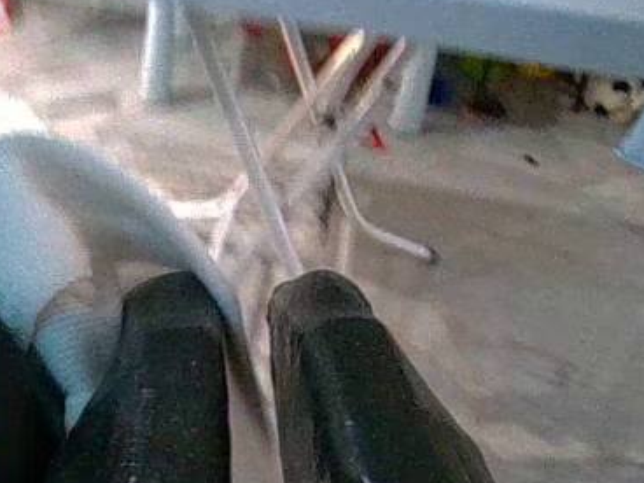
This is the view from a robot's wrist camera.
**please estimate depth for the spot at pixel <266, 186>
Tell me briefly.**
The range from the camera to the spot at pixel <266, 186> is 0.912 m.

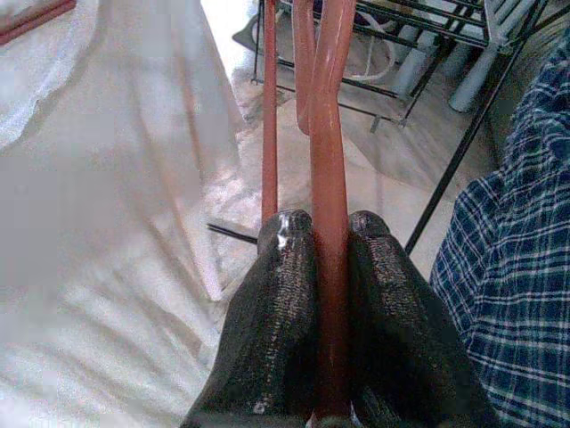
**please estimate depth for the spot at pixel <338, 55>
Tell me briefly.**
The range from the camera to the spot at pixel <338, 55> is 0.104 m.

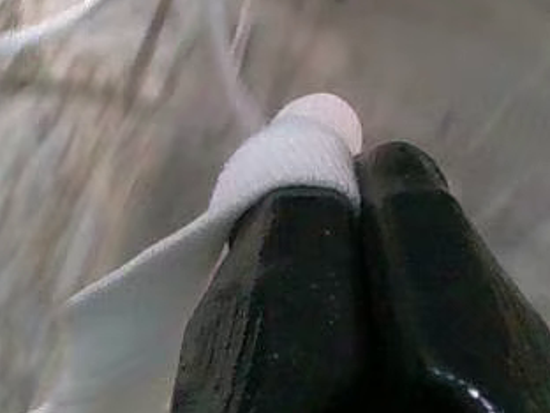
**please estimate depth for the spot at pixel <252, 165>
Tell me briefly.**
The range from the camera to the spot at pixel <252, 165> is 0.083 m.

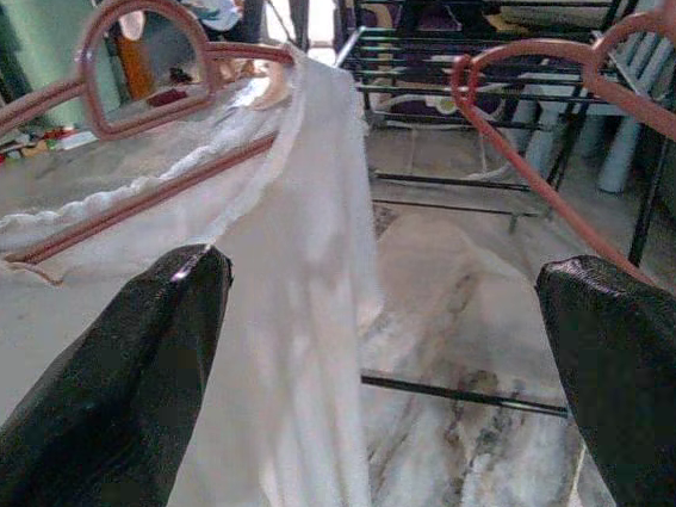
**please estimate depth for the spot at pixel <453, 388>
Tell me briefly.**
The range from the camera to the spot at pixel <453, 388> is 0.929 m.

